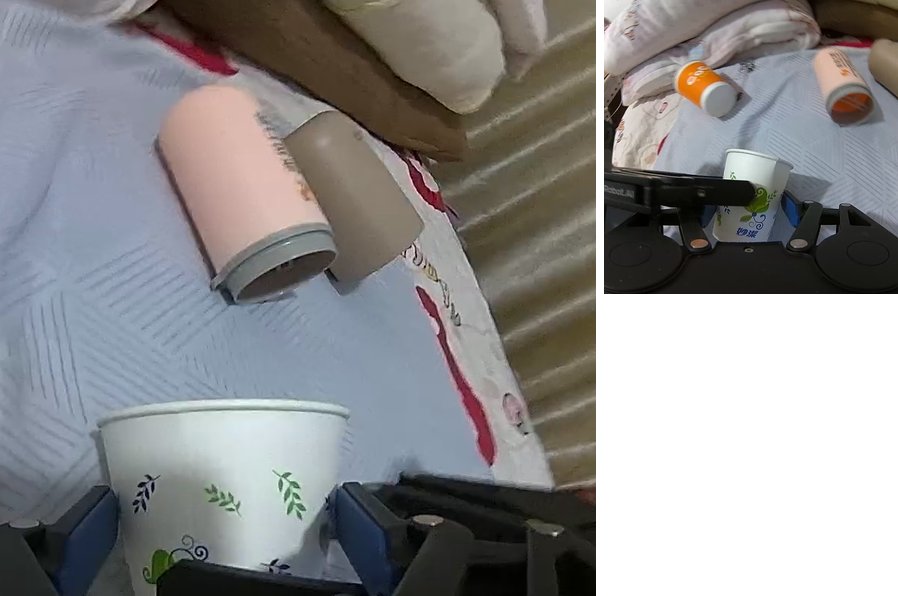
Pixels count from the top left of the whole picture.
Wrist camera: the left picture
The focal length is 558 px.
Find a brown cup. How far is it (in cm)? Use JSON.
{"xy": [354, 199], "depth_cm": 34.2}
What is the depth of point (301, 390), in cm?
30.6
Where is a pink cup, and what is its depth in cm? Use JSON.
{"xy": [238, 183], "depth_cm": 25.8}
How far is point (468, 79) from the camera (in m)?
0.623
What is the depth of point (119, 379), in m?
0.217
